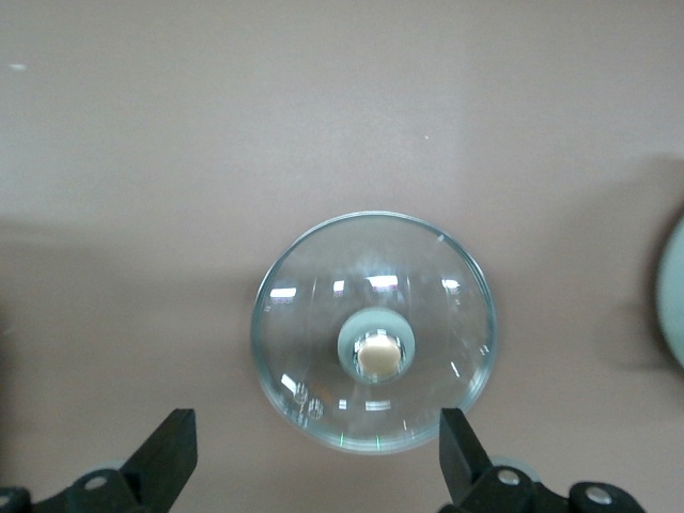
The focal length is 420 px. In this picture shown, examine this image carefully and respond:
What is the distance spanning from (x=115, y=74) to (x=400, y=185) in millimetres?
277

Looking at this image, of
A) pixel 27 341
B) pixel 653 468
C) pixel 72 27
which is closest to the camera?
pixel 72 27

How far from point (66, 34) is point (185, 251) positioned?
0.216 metres

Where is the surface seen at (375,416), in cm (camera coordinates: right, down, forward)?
(3.1, 15.8, 42.0)

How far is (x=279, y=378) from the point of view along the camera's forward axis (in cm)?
41.1

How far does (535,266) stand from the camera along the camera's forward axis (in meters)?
0.406

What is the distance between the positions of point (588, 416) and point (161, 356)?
17.30 inches

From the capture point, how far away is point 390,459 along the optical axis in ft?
1.401

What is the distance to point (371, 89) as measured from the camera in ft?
1.245

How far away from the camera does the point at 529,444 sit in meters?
0.429

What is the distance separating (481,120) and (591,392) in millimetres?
299

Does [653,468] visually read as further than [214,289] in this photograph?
Yes

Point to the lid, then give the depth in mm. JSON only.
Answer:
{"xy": [310, 321], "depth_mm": 405}

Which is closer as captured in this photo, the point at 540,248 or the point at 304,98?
the point at 304,98

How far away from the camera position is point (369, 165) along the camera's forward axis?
388 millimetres

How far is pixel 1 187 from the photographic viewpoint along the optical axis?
379 millimetres

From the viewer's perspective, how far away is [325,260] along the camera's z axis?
39.8cm

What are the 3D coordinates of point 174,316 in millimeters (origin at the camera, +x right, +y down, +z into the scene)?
(-165, 54, 400)
